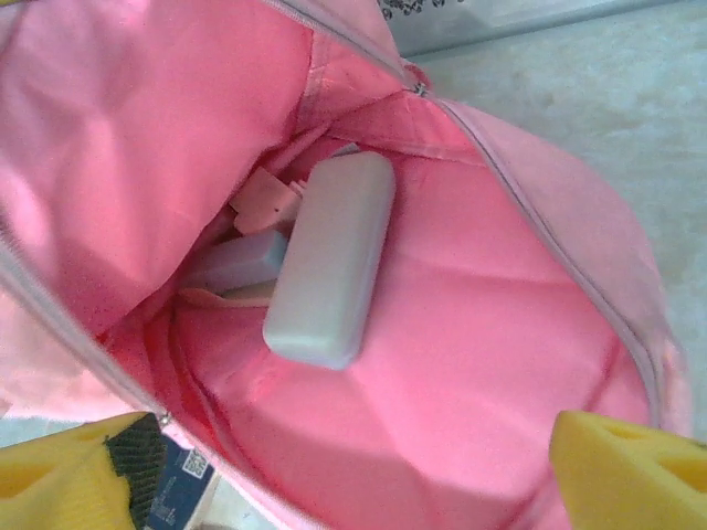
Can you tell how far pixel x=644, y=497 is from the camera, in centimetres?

6.4 centimetres.

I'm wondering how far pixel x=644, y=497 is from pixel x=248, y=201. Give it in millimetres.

310 millimetres.

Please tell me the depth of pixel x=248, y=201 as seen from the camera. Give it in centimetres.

33.5 centimetres.

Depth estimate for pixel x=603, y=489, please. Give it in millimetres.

75 millimetres.

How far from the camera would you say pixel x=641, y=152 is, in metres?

0.363 metres.

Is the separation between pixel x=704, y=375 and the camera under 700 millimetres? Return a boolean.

True

